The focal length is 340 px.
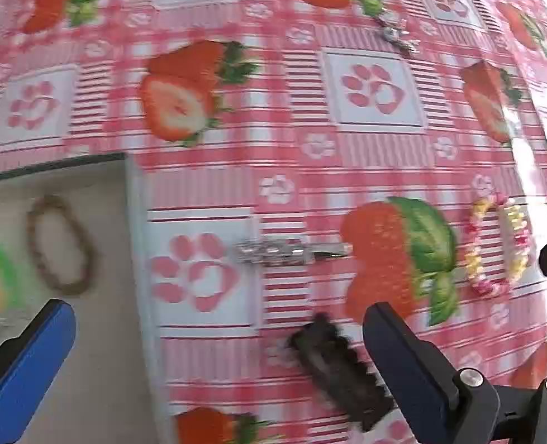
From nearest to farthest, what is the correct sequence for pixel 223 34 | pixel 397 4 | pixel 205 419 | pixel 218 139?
pixel 205 419
pixel 218 139
pixel 223 34
pixel 397 4

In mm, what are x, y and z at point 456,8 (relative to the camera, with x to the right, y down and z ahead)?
(201, -213, 270)

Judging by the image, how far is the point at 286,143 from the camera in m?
0.213

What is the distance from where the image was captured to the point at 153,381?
14.2cm

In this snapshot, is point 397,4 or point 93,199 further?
point 397,4

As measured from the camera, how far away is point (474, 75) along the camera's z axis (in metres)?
0.249

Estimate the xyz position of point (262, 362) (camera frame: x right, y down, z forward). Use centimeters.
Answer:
(-0.4, 7.8, 18.2)

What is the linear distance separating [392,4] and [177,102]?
0.719 feet

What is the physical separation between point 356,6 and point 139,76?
0.193 metres

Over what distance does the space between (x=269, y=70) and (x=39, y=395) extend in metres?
0.228

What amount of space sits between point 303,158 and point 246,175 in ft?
0.123

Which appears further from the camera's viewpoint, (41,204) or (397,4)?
(397,4)

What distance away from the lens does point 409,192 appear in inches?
8.43

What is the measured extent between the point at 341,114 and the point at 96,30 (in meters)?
0.205

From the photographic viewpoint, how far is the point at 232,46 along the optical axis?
0.742 feet

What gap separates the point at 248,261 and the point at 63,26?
25.2cm

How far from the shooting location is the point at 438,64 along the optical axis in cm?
24.6

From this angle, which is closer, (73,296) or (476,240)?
(73,296)

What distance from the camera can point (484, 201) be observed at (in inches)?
8.63

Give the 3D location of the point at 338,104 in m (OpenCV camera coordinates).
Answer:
(0.046, -0.079, 0.223)

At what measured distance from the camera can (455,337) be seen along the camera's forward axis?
7.72 inches

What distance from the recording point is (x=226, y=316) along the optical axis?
0.607 ft

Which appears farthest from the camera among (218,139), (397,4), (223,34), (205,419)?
(397,4)
